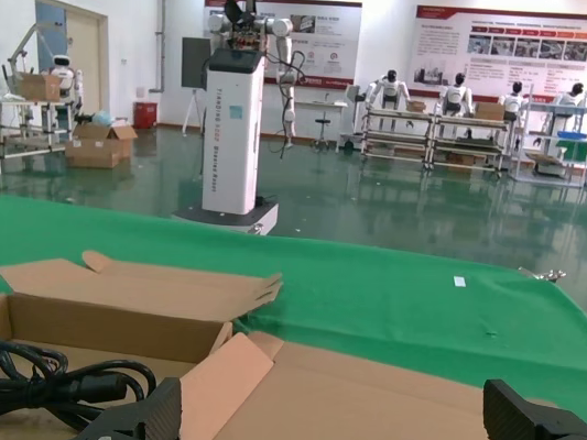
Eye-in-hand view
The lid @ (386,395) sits 42 centimeters from the camera.
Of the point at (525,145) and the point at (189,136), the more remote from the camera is the point at (189,136).
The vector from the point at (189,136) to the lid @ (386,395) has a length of 661 centimeters.
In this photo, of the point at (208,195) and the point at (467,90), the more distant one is the point at (467,90).
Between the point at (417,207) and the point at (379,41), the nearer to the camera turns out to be the point at (417,207).
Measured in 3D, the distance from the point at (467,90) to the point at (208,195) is 429 centimeters.
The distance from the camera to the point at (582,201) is 458 centimeters.
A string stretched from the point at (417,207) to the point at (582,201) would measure 203 centimeters.
